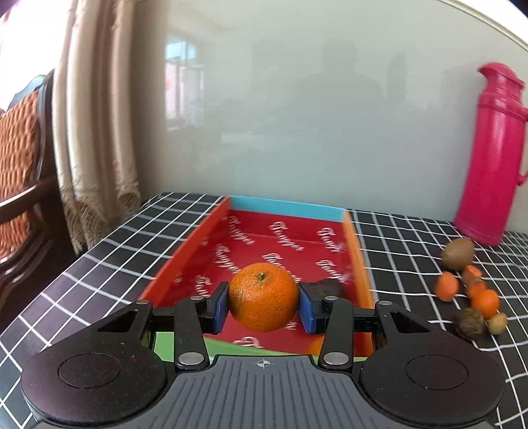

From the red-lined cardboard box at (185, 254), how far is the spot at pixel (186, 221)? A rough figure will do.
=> ~189 millimeters
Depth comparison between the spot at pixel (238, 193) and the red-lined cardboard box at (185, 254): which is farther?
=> the spot at pixel (238, 193)
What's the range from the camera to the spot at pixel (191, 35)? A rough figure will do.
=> ~416 millimeters
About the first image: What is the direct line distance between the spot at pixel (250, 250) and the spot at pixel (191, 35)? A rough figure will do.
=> ~499 millimeters
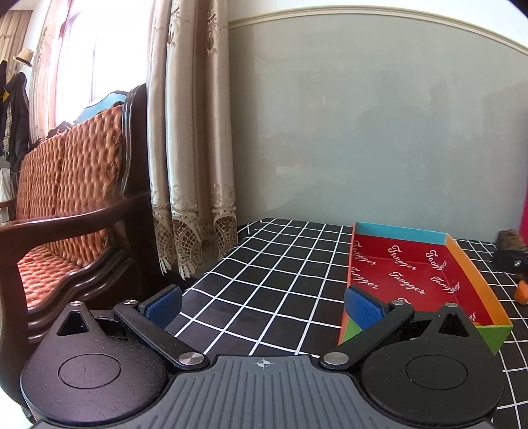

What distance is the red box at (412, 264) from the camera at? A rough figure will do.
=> ~348 millimeters
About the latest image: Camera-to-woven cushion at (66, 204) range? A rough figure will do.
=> ~698 millimeters
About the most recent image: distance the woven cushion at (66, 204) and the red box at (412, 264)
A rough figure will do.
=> ~1049 millimeters
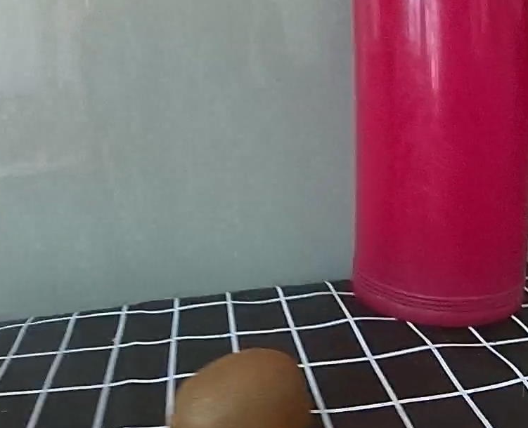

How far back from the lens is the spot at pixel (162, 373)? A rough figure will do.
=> ~294 millimeters
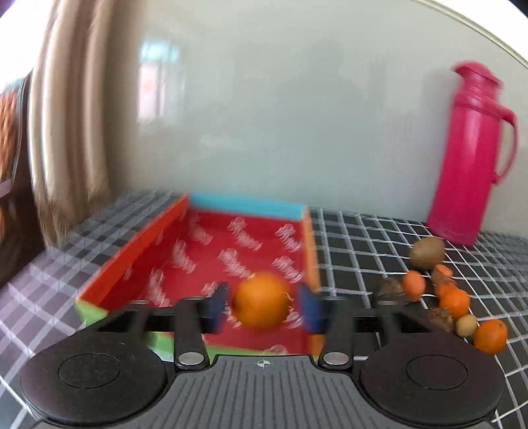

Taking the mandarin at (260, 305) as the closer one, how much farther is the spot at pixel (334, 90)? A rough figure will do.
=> ~303 millimeters
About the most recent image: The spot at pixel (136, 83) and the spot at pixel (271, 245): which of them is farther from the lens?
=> the spot at pixel (136, 83)
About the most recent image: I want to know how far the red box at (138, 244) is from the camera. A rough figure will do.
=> ~220 millimeters
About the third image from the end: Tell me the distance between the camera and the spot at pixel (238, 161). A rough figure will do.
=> ~637 millimeters
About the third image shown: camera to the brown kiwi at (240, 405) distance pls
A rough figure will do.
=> ~198 millimeters
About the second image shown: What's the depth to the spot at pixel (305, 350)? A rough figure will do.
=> ~208 millimeters
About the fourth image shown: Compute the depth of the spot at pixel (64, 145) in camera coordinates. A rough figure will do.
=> ~399 millimeters
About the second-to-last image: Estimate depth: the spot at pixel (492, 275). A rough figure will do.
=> ~328 millimeters
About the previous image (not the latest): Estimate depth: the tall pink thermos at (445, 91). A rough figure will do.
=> ~308 millimeters
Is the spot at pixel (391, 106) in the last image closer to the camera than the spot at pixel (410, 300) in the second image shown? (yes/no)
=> no
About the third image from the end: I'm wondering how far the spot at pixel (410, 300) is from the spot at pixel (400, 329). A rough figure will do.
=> ~237 millimeters
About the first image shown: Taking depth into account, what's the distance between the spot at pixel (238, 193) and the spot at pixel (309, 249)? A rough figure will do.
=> ~276 millimeters
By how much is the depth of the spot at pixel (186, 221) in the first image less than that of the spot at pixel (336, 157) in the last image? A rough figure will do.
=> 75 millimeters
